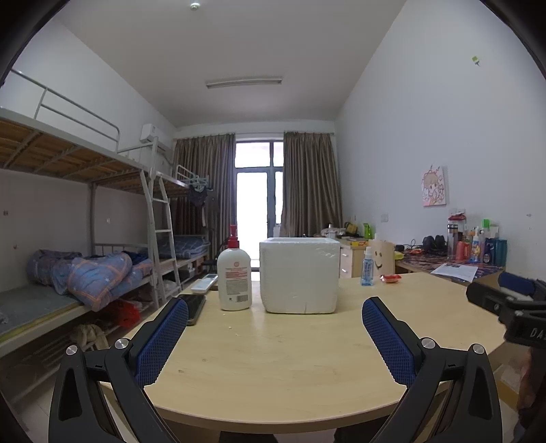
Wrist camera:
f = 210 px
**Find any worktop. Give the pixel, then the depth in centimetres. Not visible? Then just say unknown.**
column 290, row 354, 29.0 cm

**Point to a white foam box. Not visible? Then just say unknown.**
column 299, row 276

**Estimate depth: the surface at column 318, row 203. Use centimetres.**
386.1 cm

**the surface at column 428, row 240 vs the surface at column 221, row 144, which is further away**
the surface at column 221, row 144

